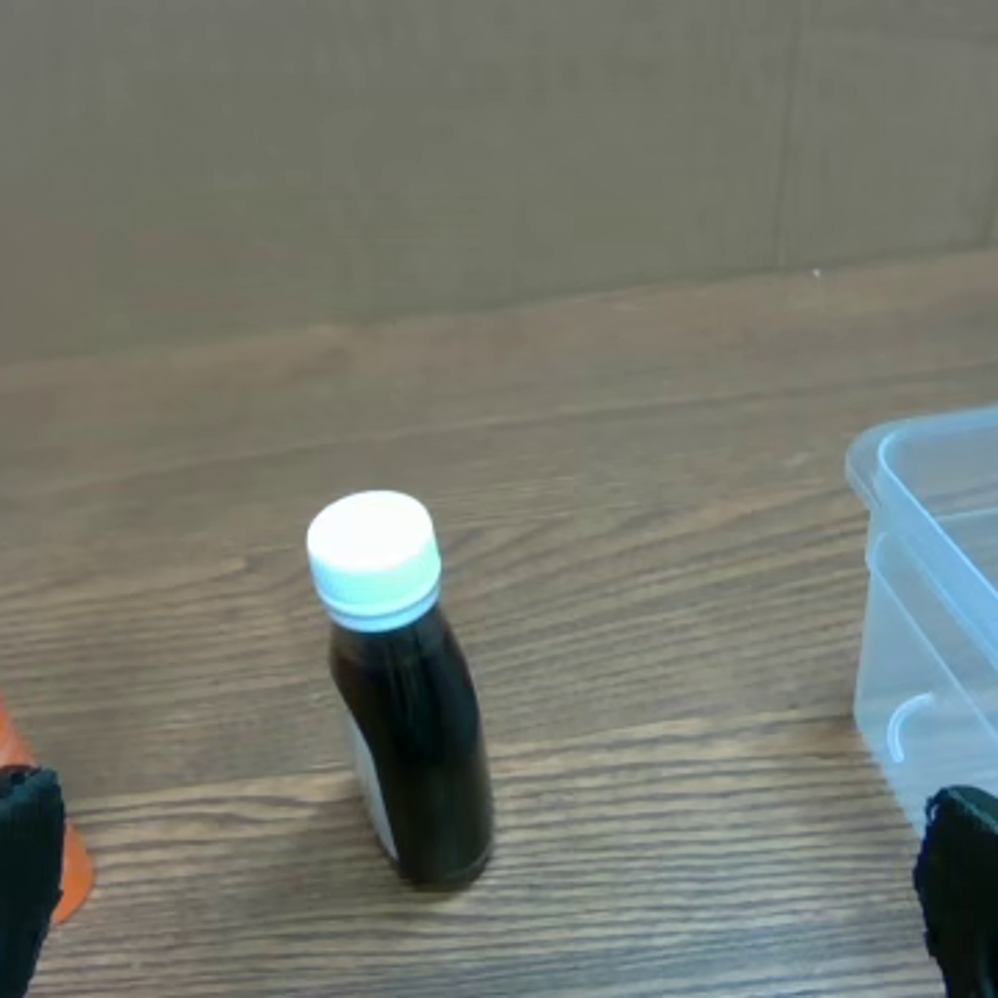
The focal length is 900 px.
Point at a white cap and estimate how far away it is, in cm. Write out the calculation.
Position in the image: (370, 536)
Edges: (361, 495), (388, 629)
Apparent size = sqrt((388 - 361)^2 + (629 - 495)^2) = 137 px
Physical size: about 3.3 cm
Depth = focal length * physical size / apparent size = 900 * 3.3 / 137 = 21.7 cm
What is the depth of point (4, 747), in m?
0.227
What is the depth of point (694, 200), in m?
0.573
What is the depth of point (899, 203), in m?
0.583
